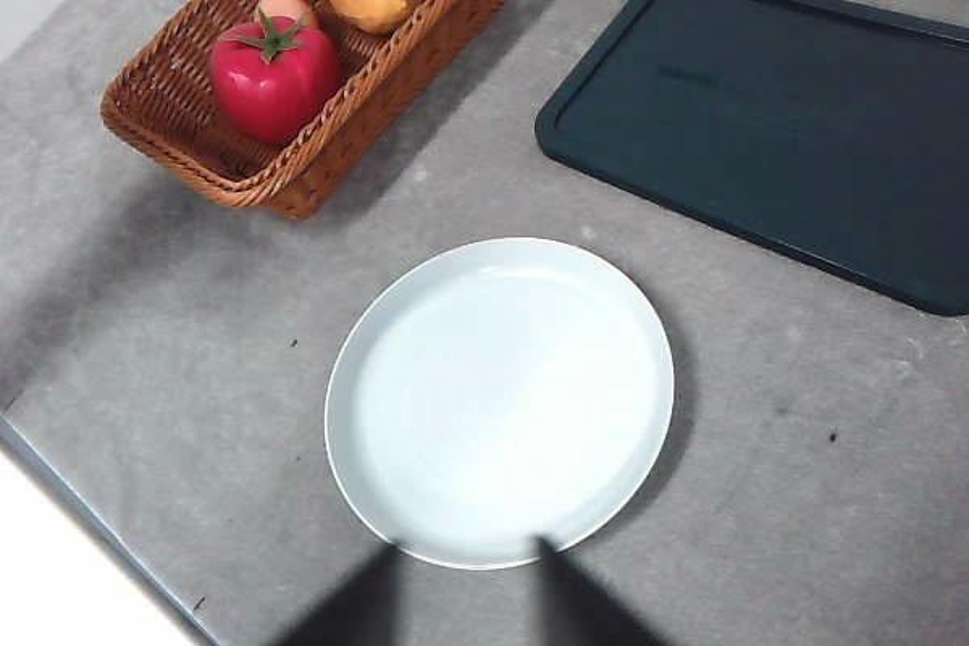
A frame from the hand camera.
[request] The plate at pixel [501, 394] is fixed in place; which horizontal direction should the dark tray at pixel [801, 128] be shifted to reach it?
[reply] Left.
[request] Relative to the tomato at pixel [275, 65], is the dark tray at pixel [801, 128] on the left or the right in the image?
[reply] Right.
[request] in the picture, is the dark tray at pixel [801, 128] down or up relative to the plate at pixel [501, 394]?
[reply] Up.
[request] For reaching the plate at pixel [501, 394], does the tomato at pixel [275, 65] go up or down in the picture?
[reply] Down.
